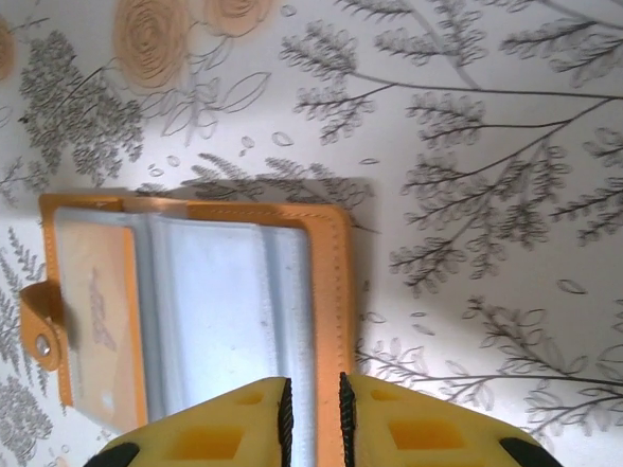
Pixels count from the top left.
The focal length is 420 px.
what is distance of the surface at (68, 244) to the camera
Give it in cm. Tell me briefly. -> Maybe 17.6 centimetres.
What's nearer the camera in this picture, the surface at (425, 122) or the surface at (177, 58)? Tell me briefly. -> Looks like the surface at (425, 122).
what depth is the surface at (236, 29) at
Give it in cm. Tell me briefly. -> That's 13.0 centimetres.
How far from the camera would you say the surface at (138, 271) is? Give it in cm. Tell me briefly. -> 15.2 centimetres from the camera.
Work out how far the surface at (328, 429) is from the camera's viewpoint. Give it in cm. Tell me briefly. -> 12.5 centimetres or so.
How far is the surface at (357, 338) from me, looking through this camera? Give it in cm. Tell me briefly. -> Depth: 12.4 centimetres.
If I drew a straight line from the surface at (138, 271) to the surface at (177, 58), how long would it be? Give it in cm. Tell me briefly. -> About 7.7 centimetres apart.
